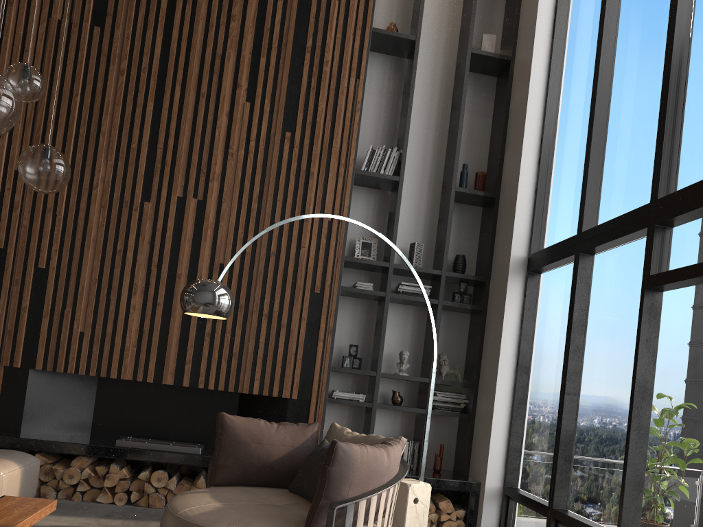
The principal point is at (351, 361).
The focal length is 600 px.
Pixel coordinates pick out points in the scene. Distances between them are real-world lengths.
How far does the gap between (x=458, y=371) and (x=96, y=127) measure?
12.7 feet

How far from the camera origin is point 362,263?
5582mm

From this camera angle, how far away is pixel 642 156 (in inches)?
158

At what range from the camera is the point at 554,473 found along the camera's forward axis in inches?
174

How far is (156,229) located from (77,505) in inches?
91.7

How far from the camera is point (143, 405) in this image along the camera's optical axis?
18.1 feet

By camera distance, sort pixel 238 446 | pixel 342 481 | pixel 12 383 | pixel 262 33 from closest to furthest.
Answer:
1. pixel 342 481
2. pixel 238 446
3. pixel 12 383
4. pixel 262 33

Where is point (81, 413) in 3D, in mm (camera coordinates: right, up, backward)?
(-2405, -464, -5349)

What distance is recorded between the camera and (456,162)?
5.70 m

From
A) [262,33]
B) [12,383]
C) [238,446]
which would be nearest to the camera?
[238,446]

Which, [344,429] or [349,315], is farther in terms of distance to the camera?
[349,315]

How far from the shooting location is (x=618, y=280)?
410 cm

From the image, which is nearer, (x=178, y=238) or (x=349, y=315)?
(x=178, y=238)

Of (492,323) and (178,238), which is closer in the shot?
(178,238)

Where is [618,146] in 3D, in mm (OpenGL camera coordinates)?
(1919, 1542, -4312)

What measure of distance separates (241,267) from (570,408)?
2939 mm

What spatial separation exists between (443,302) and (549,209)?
4.06ft

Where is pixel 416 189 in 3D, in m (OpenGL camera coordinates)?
(0.65, 1.72, -5.99)

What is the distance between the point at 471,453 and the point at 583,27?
382 cm

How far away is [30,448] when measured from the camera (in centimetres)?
477

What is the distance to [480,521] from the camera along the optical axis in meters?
5.26

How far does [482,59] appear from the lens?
585cm

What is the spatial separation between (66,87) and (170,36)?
3.20 feet
